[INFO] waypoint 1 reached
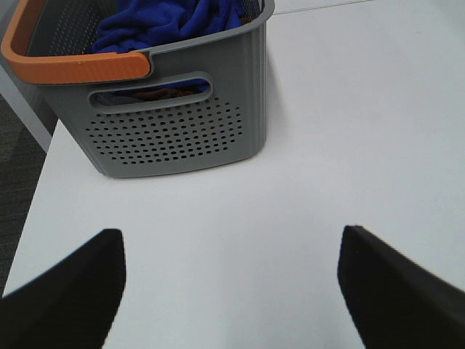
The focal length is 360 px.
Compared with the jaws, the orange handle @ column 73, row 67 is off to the left.
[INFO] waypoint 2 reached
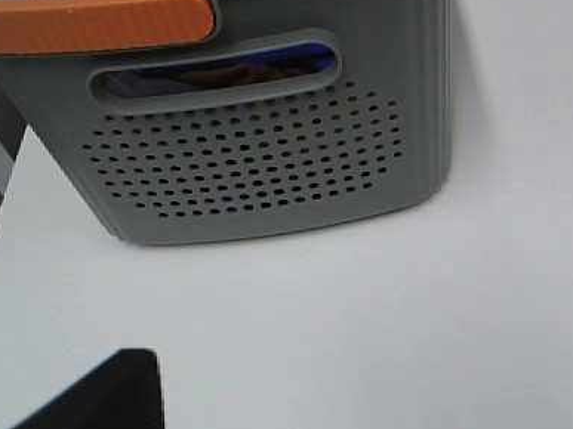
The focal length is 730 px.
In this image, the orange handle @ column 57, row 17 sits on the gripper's left.
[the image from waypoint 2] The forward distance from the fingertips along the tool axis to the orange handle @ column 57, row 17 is 220mm.
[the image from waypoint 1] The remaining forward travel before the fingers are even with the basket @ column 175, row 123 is 274mm.
